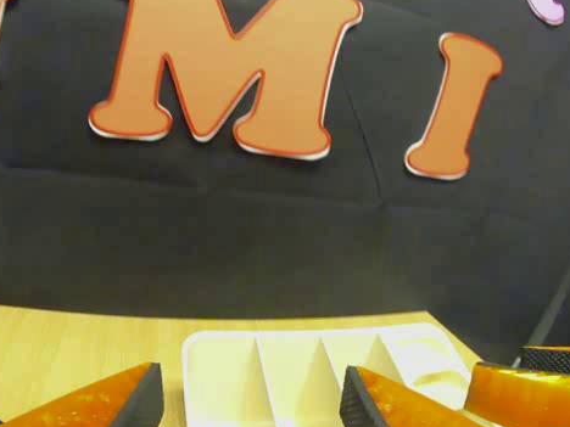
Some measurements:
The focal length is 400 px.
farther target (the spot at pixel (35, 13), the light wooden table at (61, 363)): light wooden table at (61, 363)
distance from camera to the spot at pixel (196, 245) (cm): 64.2
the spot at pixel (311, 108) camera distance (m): 0.577
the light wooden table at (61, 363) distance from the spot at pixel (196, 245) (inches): 12.7
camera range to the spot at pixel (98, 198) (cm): 56.8
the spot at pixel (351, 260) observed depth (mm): 728
